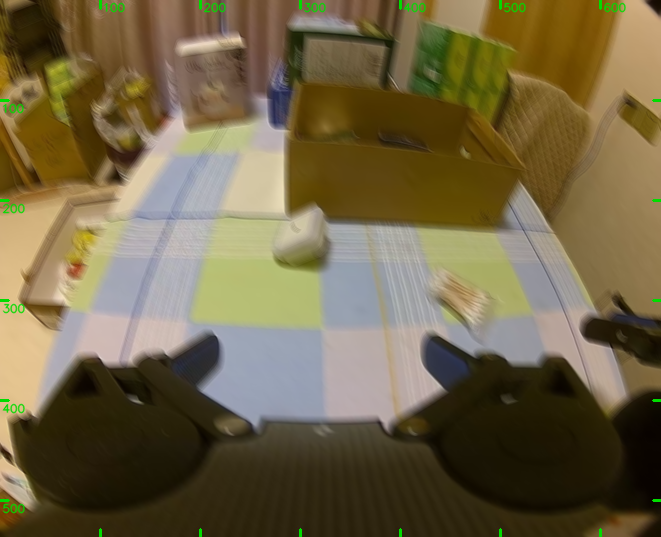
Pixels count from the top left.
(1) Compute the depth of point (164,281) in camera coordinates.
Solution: 34.4 cm.
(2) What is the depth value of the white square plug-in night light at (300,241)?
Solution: 34.3 cm.
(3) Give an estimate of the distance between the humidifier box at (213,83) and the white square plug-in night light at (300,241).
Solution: 41.4 cm.
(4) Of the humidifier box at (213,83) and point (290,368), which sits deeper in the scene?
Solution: The humidifier box at (213,83).
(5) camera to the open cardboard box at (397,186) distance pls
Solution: 38.2 cm.
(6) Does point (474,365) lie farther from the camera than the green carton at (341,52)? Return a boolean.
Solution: False
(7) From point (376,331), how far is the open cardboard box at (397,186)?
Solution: 18.6 cm.
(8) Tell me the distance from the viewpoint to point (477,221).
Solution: 43.5 cm.
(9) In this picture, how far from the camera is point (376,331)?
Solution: 32.7 cm.
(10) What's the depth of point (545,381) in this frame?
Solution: 6.8 cm.
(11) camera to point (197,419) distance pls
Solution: 6.0 cm.
